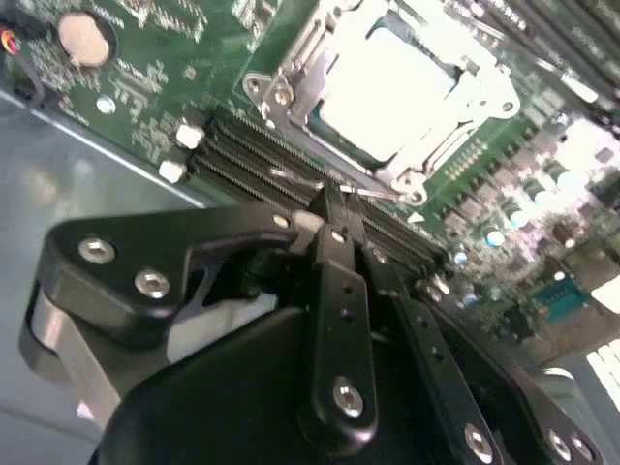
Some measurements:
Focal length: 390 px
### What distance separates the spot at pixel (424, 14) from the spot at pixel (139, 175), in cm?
14.3

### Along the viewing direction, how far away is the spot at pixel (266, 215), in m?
0.110

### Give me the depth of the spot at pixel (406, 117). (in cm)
16.2

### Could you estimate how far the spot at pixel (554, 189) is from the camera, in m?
0.184

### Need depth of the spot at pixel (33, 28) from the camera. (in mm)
151

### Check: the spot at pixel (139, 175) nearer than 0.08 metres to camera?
No.

